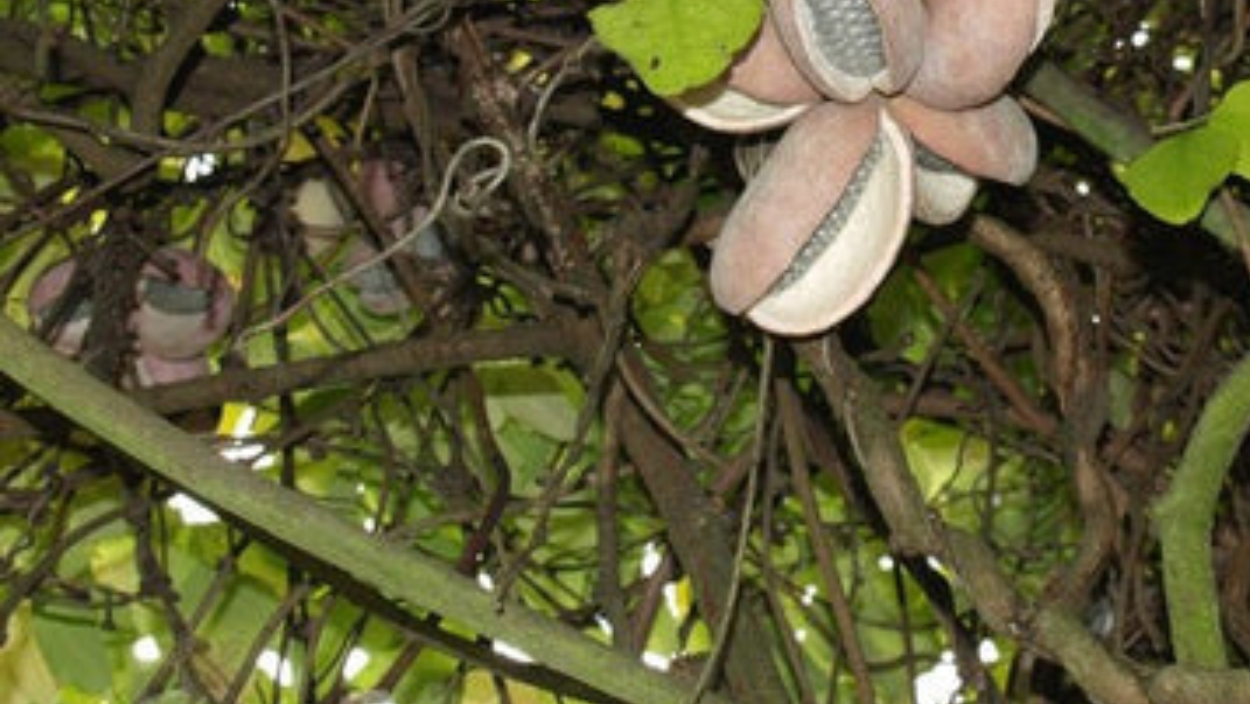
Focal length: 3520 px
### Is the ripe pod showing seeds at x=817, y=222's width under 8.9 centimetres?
yes

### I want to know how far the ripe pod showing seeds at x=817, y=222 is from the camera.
110.9 centimetres

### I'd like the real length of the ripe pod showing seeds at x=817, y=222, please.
7.7 centimetres

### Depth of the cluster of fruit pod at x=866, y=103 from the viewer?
111.7 centimetres

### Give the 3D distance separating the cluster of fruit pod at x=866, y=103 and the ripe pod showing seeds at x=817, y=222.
4.1 centimetres

